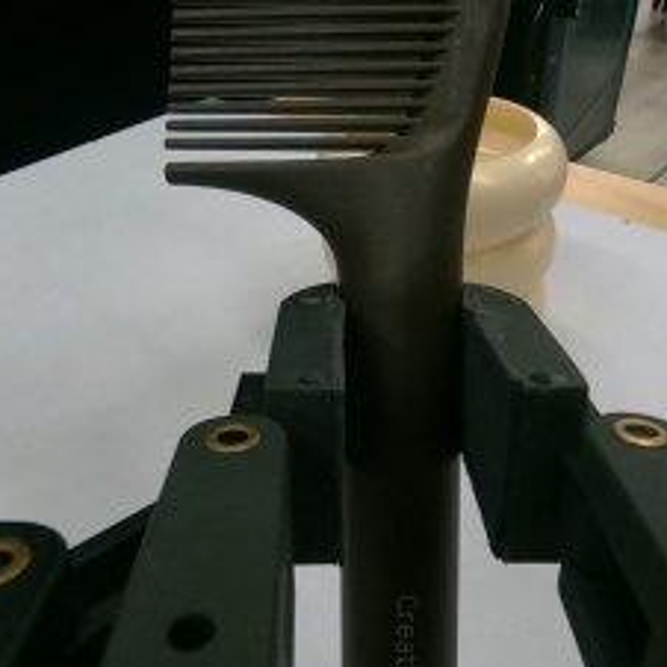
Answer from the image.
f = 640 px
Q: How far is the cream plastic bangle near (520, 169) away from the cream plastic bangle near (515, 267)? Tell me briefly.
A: Roughly 1.6 inches in a straight line.
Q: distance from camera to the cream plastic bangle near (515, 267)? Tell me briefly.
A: 10.2 inches, roughly.
